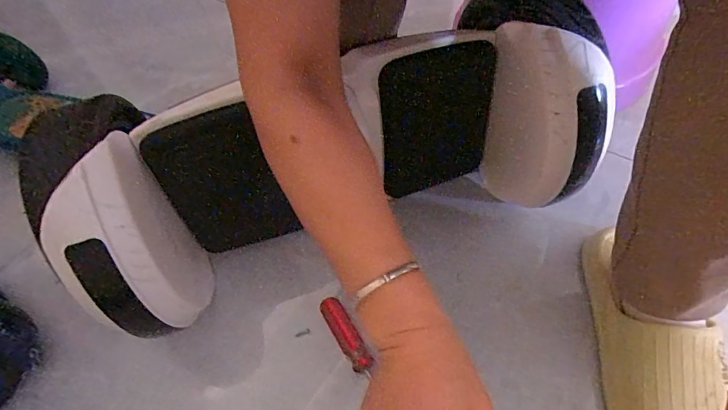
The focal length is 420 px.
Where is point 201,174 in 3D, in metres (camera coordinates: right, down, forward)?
(-0.171, -0.032, 0.438)

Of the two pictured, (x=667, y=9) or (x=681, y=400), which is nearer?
(x=681, y=400)

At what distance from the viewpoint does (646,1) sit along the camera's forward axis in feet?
1.83

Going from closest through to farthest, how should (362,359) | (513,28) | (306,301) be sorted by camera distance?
(513,28) < (362,359) < (306,301)

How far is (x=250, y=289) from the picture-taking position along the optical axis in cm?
50.7

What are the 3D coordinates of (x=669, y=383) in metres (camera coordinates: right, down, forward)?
(0.261, 0.152, 0.375)

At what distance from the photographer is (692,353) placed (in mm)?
377

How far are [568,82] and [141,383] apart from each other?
0.53m

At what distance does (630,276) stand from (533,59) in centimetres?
21.5

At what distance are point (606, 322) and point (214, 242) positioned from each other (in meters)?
0.43

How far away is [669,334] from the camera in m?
0.38

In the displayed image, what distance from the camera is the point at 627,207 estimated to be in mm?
390

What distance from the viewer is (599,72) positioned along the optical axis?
37.7cm

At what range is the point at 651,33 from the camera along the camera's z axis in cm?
57.2

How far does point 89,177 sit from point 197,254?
0.18 meters

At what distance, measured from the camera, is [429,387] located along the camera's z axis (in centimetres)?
27.8

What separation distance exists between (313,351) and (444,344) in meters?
0.22

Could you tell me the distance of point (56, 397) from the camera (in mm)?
459

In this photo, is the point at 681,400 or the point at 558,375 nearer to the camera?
the point at 681,400

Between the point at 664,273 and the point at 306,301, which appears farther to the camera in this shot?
the point at 306,301

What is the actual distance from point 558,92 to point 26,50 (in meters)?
0.88

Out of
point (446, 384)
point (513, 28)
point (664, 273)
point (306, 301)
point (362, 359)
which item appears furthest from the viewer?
point (306, 301)

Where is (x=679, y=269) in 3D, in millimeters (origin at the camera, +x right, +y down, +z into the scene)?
(248, 50, 340)
